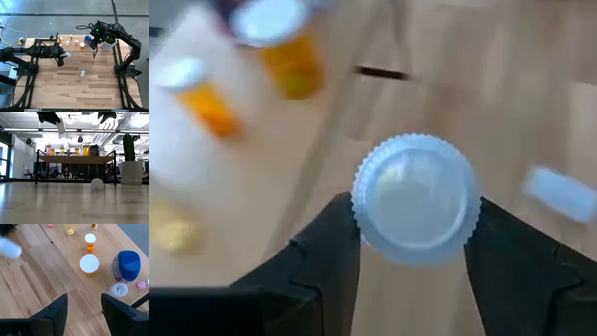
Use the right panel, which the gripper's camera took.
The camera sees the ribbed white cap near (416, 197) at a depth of 9.1 cm.
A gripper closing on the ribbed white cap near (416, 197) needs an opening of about 3.1 cm.
